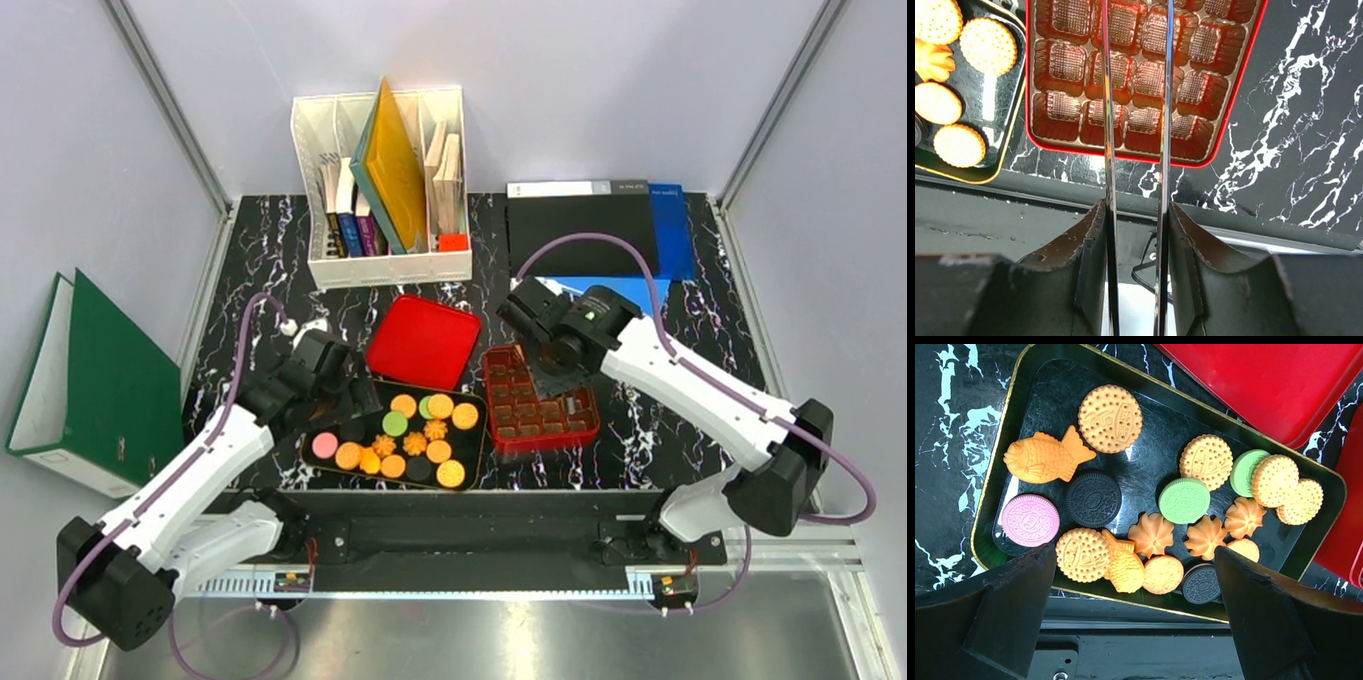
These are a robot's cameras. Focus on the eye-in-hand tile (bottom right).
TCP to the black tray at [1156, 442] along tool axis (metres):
0.109
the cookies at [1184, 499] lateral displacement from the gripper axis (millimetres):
right 39
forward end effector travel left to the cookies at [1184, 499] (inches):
3.0
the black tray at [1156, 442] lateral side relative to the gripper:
right
